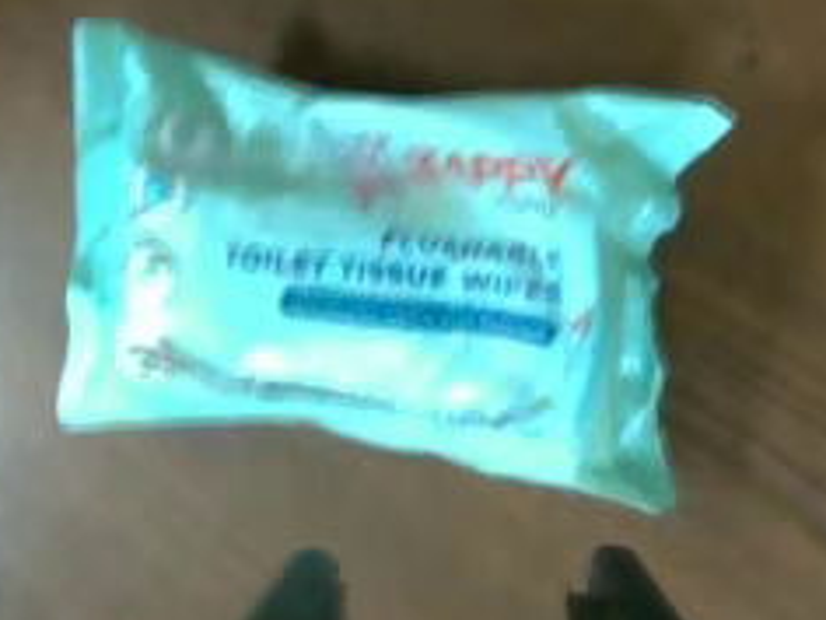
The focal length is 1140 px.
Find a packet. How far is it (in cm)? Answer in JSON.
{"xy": [362, 271], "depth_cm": 20.1}
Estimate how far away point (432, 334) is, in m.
0.20
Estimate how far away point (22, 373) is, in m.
0.26
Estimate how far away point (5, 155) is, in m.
0.27
